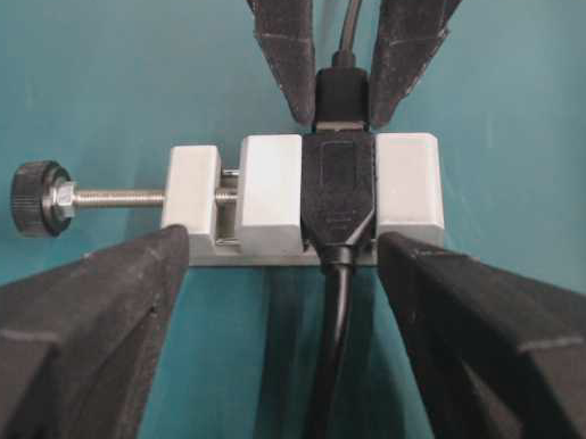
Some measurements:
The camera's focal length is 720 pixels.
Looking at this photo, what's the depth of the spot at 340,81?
18.1cm
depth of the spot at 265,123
20.2cm
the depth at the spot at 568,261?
17.6cm
